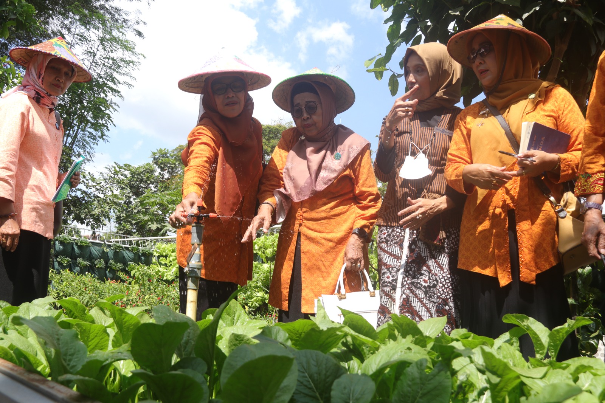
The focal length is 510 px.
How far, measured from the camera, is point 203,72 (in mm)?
2922

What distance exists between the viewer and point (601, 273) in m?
3.68

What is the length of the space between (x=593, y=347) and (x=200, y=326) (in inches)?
113

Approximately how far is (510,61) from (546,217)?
0.76 meters

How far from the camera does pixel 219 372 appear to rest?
821 millimetres

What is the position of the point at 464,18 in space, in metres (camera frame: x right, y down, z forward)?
(0.96, -1.09, 3.01)

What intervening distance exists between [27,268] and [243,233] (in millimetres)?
1213

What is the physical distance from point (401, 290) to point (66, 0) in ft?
59.0

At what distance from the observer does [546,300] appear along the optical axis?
6.76 feet

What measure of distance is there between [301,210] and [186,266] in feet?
2.35

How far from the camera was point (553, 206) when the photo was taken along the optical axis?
6.94ft

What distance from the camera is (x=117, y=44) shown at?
1850 cm

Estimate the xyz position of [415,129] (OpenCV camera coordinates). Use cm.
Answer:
(61, -39, 275)

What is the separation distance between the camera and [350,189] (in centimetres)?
296

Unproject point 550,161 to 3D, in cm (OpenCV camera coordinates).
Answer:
(100, -16, 204)

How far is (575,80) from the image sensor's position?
315 centimetres

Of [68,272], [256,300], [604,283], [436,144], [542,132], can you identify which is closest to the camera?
[542,132]

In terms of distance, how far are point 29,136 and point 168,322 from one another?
263cm

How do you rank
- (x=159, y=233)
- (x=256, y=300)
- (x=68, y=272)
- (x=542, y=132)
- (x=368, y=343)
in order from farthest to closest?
1. (x=159, y=233)
2. (x=68, y=272)
3. (x=256, y=300)
4. (x=542, y=132)
5. (x=368, y=343)

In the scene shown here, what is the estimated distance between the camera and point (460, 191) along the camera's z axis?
2293 millimetres

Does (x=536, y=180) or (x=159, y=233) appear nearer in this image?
(x=536, y=180)

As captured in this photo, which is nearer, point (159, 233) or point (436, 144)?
point (436, 144)

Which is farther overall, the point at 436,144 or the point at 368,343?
the point at 436,144
